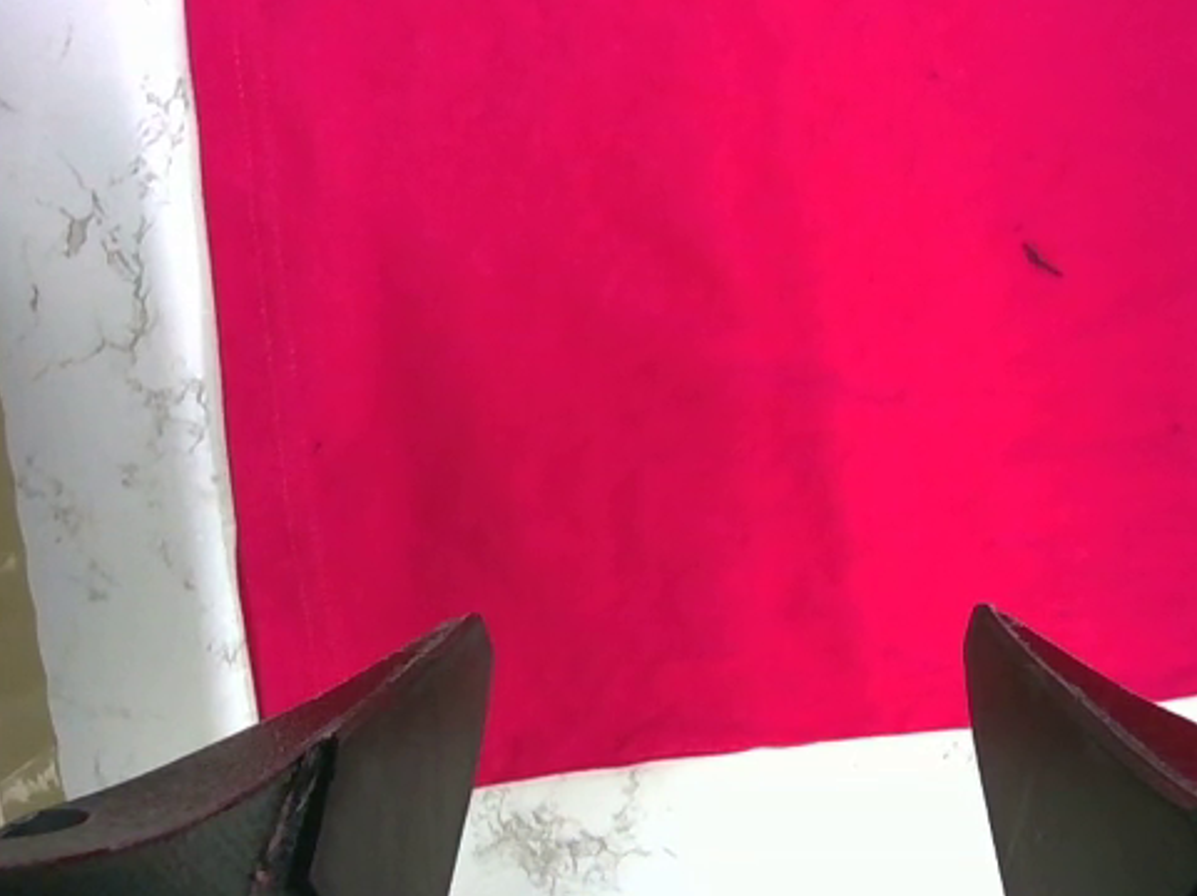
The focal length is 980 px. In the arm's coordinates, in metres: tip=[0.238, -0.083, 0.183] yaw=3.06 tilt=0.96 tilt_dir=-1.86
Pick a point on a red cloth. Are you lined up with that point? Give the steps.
Red cloth: at (727, 299)
Where the gripper would land if lowered straight down: (574, 602)
Offset right in the picture ≈ 0.051 m
Offset up in the picture ≈ 0.101 m
Picture right, in the arm's axes = (cos(yaw), sin(yaw)) = (cos(3.06), sin(3.06)) = (-0.997, 0.082)
Picture up, in the arm's axes = (-sin(yaw), cos(yaw)) = (-0.082, -0.997)
Move = offset right * picture right + offset up * picture up = 0.051 * (-0.997, 0.082) + 0.101 * (-0.082, -0.997) = (-0.059, -0.097) m
New position = tip + move = (0.238, -0.083) + (-0.059, -0.097) = (0.179, -0.180) m
Distance to move = sqrt((-0.059)^2 + (-0.097)^2) = 0.114 m
Lined up (within 0.02 m)? 0.114 >= 0.02, so no
